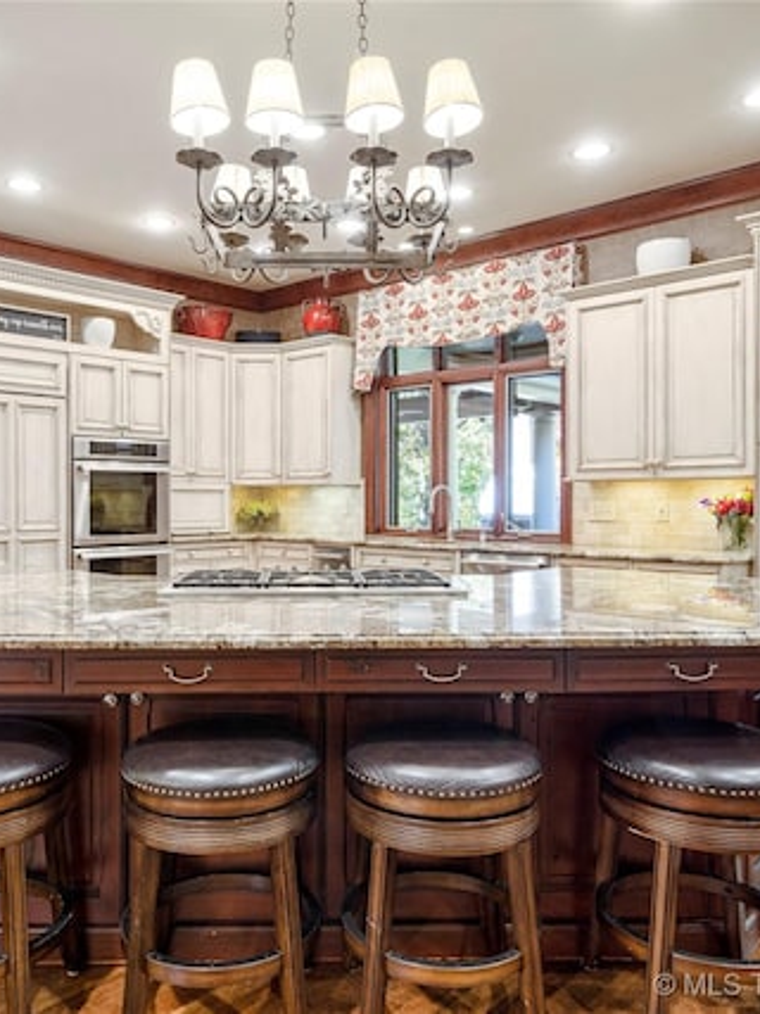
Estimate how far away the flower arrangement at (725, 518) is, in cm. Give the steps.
Endpoints: (741, 488), (741, 549)
Physical span: about 31.3 cm
Span in the image = 549 - 488 = 61 px
Focal length: about 840 px
Depth = focal length * physical span / span in the image = 840 * 31.3 / 61 = 431.0 cm
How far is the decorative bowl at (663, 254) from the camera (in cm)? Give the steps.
Endpoints: (634, 260), (692, 249)
Physical span: about 30.8 cm
Span in the image = sqrt((692 - 634)^2 + (260 - 249)^2) = 59 px
Depth = focal length * physical span / span in the image = 840 * 30.8 / 59 = 438.5 cm
